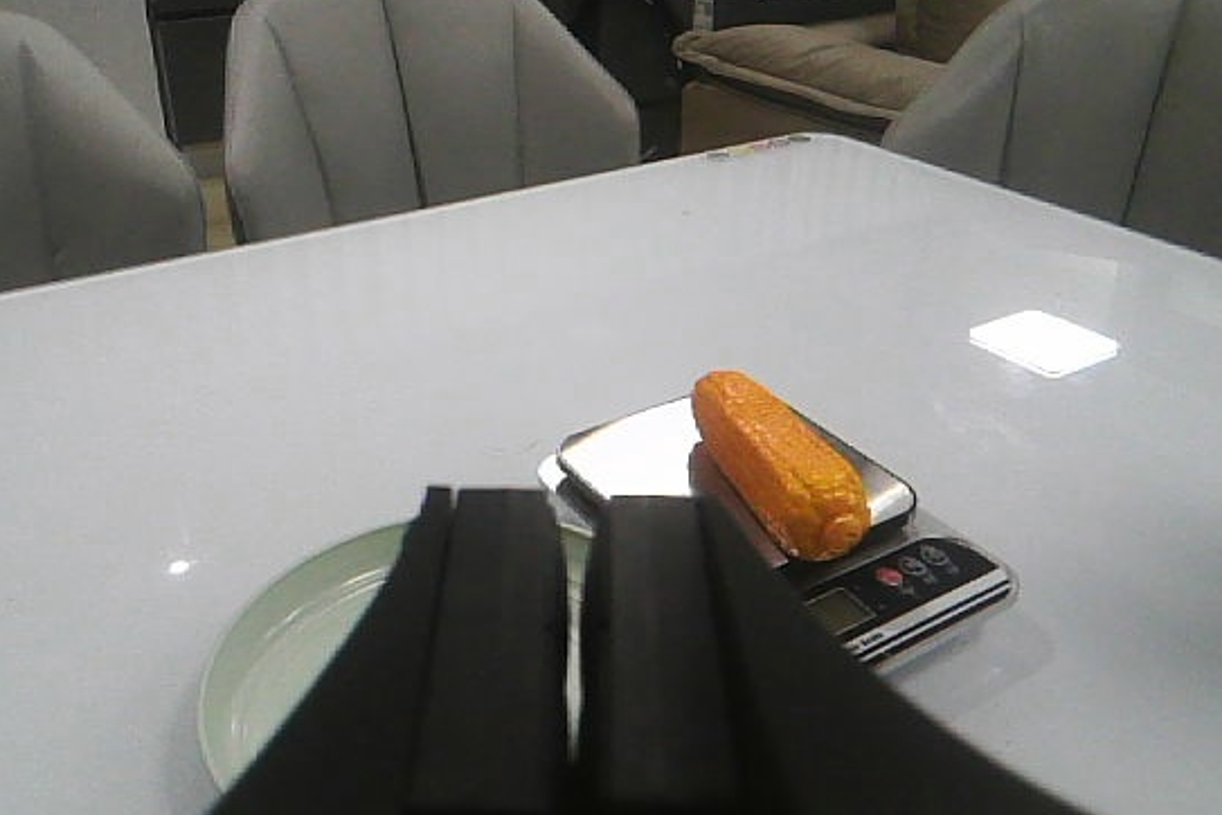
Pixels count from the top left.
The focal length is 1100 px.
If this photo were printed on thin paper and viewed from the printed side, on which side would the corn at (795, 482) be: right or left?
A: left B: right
B
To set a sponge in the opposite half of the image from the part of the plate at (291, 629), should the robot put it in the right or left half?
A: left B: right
B
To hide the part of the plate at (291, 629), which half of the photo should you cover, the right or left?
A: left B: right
A
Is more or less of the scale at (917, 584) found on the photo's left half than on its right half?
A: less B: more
A
